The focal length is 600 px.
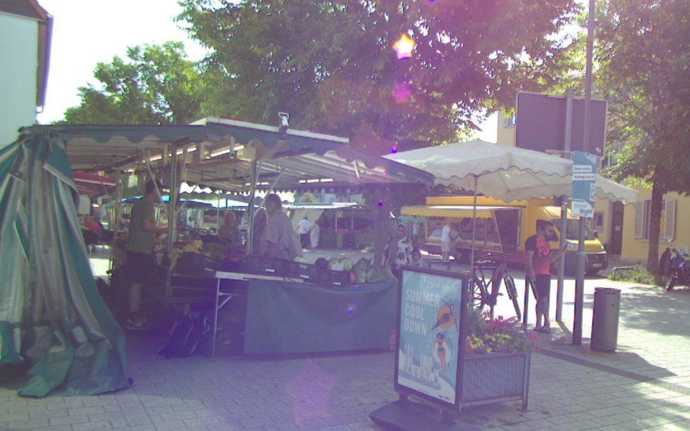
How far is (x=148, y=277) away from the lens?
781 cm

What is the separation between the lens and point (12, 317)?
5122 mm

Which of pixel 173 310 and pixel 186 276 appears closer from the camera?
pixel 173 310

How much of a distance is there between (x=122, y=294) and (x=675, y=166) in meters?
16.2

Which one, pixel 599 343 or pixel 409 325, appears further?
pixel 599 343

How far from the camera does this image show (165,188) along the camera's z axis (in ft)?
23.8

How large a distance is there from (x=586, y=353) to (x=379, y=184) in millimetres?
3383

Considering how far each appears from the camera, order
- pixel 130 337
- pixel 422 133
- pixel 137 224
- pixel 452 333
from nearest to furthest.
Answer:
pixel 452 333, pixel 130 337, pixel 137 224, pixel 422 133

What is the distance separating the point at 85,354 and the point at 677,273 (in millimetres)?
17038

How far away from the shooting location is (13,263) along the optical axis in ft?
16.9

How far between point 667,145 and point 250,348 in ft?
51.0

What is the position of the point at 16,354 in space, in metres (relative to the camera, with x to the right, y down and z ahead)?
(-2.76, 1.13, 5.05)

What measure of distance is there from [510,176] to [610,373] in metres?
5.08

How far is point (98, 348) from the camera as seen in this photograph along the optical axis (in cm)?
509

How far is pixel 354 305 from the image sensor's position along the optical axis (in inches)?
264

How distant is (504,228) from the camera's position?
72.8ft

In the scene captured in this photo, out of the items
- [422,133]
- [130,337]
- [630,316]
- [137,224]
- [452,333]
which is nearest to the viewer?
[452,333]

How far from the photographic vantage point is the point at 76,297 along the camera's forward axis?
516 centimetres

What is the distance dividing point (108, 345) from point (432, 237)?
22643 millimetres

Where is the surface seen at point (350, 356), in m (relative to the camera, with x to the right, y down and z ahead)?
(0.06, 1.49, 6.46)

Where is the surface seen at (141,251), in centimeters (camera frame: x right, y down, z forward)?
(-254, 44, 753)

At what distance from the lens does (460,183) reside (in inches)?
434

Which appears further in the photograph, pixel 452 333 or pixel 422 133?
pixel 422 133
